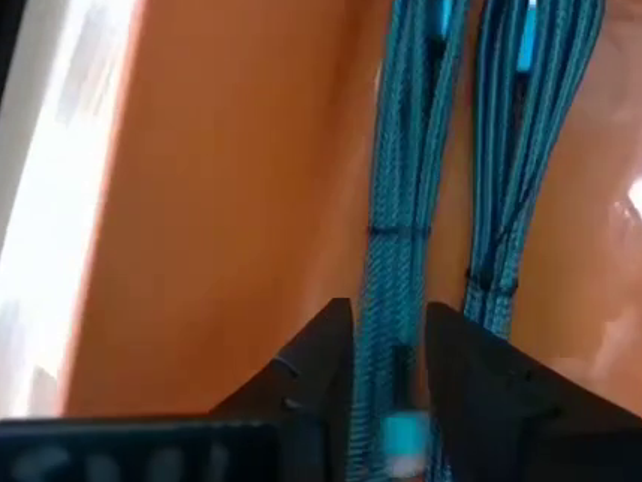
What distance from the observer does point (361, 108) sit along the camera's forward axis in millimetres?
142

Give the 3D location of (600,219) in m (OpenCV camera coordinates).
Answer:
(0.075, -0.006, 0.125)

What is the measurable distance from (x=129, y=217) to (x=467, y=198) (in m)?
0.09

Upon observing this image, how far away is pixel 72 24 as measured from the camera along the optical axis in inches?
7.61

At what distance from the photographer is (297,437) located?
0.155ft

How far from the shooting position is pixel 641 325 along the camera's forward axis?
12.3cm

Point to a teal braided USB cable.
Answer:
[400, 219]

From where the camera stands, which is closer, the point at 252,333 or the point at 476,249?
the point at 476,249

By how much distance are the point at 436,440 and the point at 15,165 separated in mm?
203

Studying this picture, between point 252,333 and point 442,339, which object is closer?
point 442,339

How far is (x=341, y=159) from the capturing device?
14.7cm

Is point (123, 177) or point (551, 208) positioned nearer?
point (123, 177)

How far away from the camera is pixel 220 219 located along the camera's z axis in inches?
4.65

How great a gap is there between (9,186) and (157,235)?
0.502 feet

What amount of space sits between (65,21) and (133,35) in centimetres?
14.0

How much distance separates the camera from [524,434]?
0.189 feet

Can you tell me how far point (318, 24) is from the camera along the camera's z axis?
121 millimetres

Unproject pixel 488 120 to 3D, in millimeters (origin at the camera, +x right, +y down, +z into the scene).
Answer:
(43, -31, 121)
